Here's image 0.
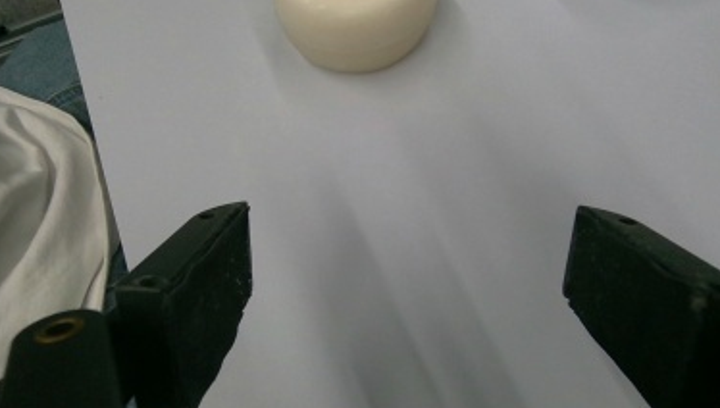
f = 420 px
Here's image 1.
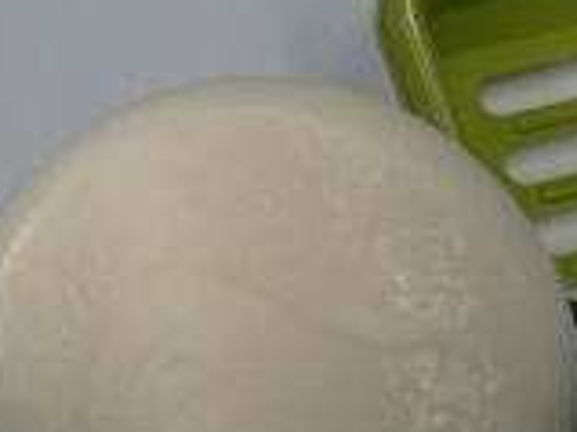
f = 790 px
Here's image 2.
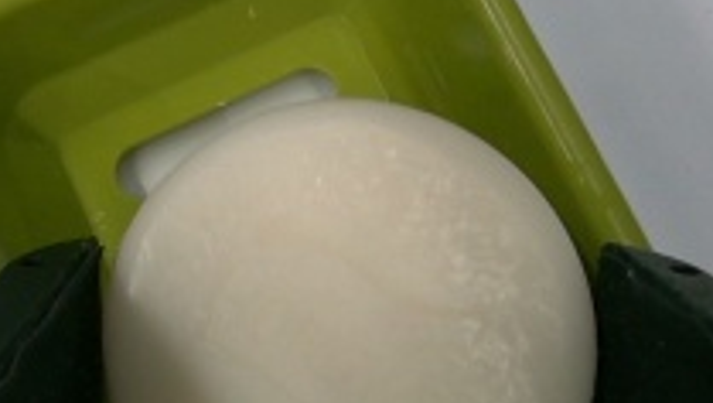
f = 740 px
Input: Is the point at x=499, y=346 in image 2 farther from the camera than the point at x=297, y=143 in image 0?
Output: no
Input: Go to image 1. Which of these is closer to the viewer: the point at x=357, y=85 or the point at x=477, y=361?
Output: the point at x=477, y=361
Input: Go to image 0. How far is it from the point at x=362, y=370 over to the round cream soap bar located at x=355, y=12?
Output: 12.0 centimeters
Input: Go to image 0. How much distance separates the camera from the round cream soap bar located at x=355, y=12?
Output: 14.5 centimeters
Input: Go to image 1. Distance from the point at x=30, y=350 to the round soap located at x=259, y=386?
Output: 2.2 centimeters
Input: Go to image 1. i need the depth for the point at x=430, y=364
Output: 7.5 centimeters
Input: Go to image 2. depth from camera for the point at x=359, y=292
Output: 7.5 centimeters
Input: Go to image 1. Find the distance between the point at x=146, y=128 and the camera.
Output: 7.8 centimeters
